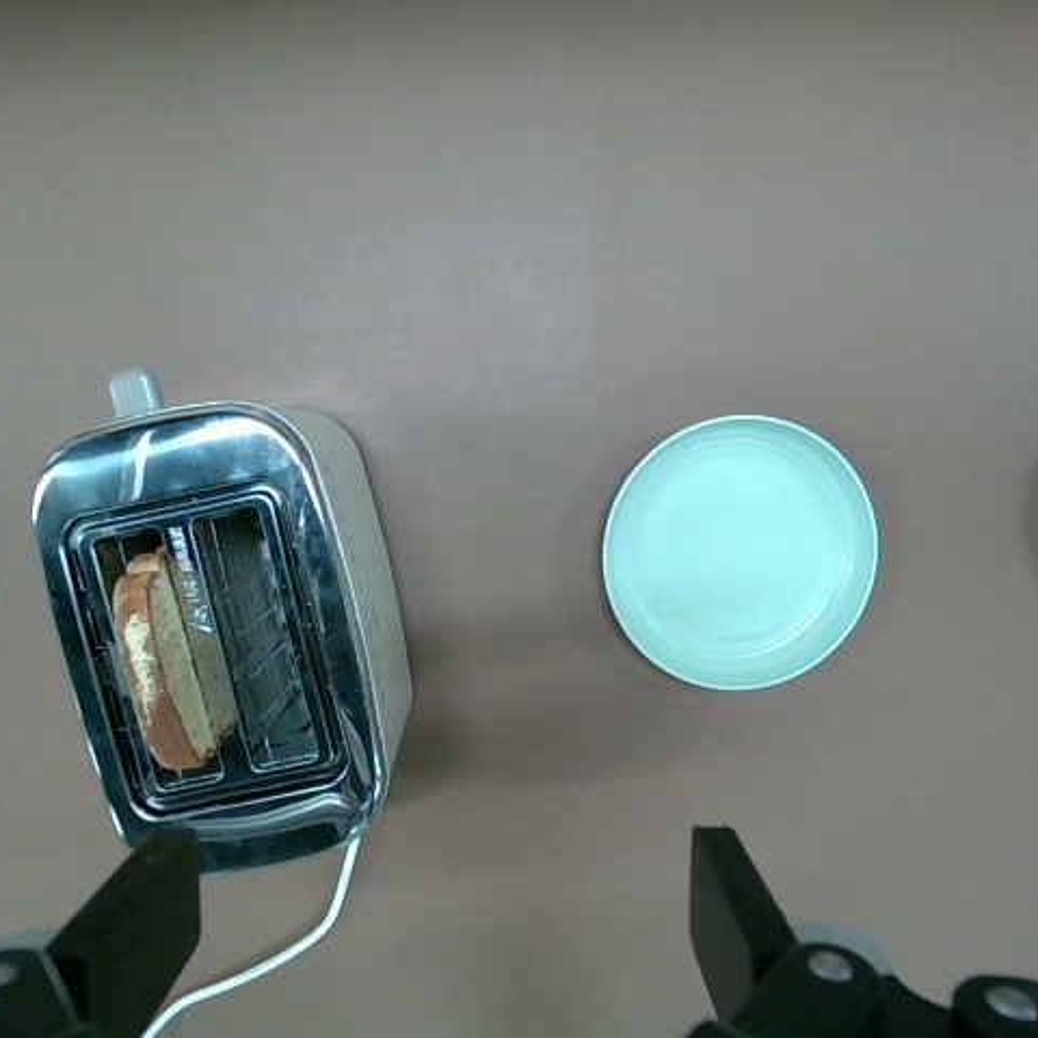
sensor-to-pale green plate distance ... 611 millimetres
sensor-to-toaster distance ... 425 millimetres
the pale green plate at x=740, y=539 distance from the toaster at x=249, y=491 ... 356 millimetres
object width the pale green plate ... 196 millimetres
